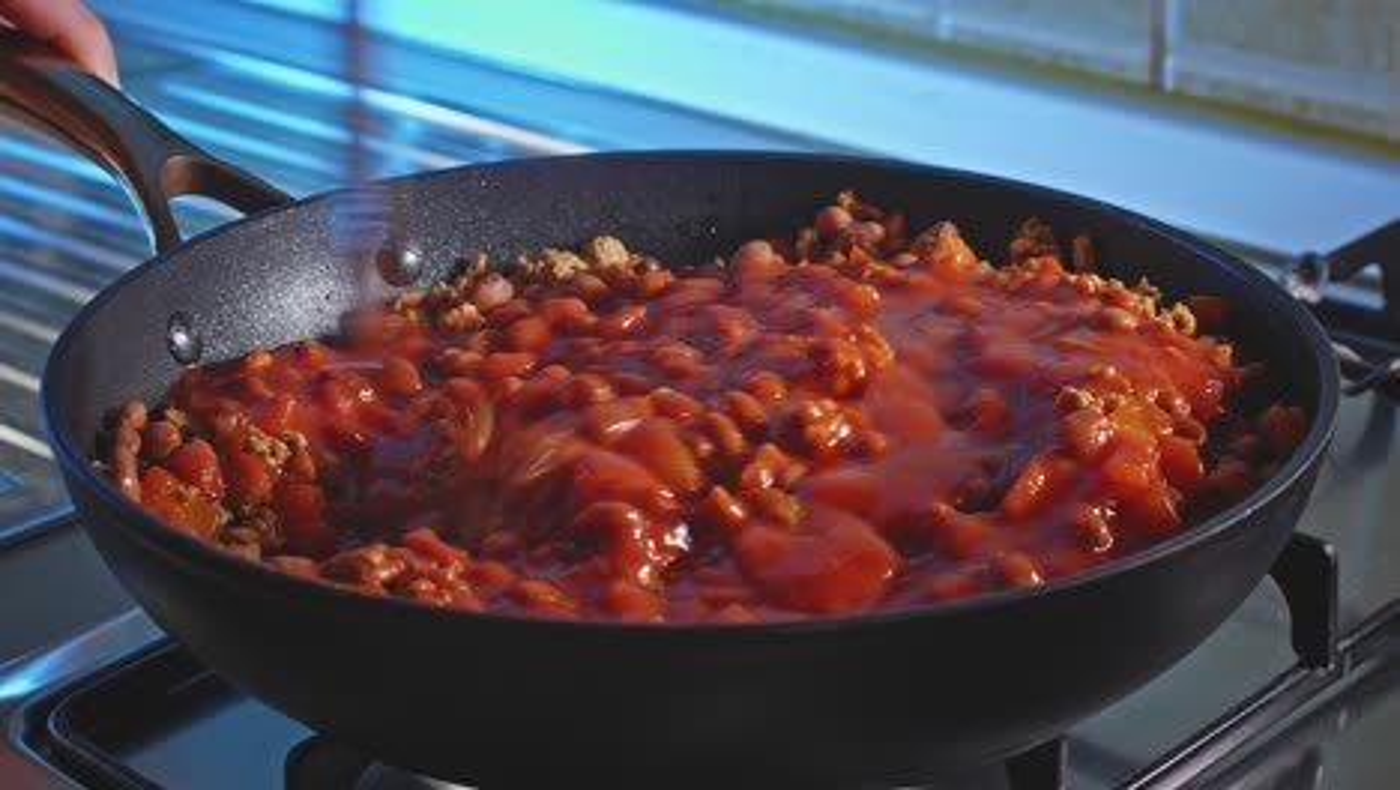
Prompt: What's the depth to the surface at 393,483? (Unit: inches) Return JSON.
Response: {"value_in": 30.9}

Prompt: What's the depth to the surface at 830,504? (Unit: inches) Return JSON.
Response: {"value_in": 28.7}

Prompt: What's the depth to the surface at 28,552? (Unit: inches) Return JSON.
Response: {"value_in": 35.0}

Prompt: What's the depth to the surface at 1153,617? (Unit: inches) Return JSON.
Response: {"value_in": 26.7}

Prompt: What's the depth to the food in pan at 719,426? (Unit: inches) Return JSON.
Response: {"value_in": 29.8}

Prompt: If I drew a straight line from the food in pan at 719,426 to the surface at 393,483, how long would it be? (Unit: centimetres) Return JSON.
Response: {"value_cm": 8.2}

